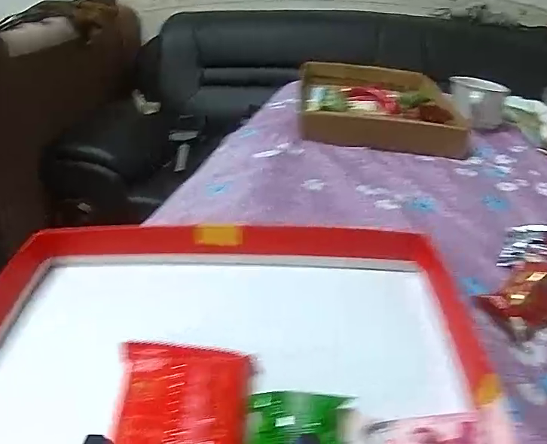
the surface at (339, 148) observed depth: 50.6 cm
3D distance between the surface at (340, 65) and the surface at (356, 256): 55.1 cm
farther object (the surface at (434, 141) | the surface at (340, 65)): The surface at (340, 65)
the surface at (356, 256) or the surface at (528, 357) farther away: The surface at (356, 256)
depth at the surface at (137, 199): 126.1 cm
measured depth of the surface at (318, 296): 26.9 cm
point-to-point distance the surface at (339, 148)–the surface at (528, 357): 31.8 cm
